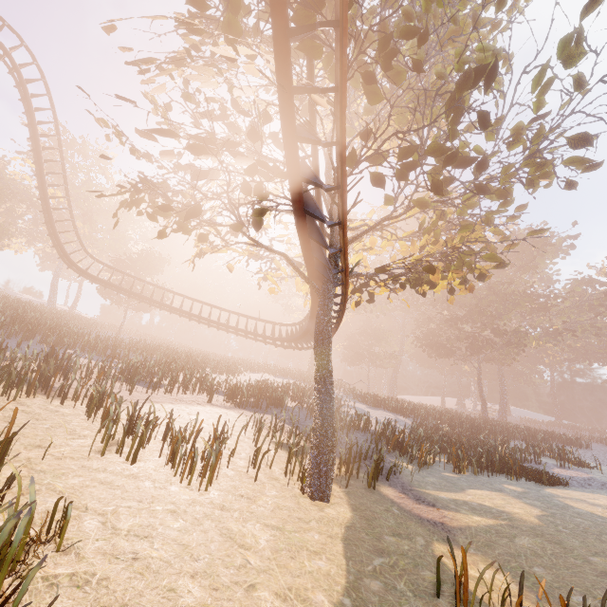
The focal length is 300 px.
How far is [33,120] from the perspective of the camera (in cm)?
2230

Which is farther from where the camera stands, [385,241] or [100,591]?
[385,241]

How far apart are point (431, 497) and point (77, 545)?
32.9 ft

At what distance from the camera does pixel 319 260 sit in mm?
9633

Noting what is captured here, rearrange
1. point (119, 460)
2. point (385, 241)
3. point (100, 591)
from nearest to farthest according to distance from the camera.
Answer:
point (100, 591) → point (119, 460) → point (385, 241)

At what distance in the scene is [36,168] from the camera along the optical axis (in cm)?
2364

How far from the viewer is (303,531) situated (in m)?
6.50

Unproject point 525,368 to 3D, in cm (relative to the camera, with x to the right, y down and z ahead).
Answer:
(5235, 1529, 7144)

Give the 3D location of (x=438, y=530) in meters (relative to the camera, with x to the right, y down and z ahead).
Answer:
(3.50, 5.89, 7.87)

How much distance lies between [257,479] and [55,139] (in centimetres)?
5665

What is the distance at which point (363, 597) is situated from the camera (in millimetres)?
4957

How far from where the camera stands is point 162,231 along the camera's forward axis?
943 cm

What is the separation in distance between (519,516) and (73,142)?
60.8 metres

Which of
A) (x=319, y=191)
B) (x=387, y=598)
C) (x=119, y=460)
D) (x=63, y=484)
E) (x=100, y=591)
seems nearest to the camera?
(x=100, y=591)

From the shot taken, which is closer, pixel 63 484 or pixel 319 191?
pixel 63 484

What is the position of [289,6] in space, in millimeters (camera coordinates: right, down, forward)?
(-280, -6050, 6176)

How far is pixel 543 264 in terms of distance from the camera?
52.2m

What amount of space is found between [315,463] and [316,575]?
3163 mm

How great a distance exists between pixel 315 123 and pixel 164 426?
426 inches

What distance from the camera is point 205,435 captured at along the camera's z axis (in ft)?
35.5

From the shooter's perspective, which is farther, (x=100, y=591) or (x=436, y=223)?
(x=436, y=223)

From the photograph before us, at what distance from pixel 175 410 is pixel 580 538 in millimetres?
13916

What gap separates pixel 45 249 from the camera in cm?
4728
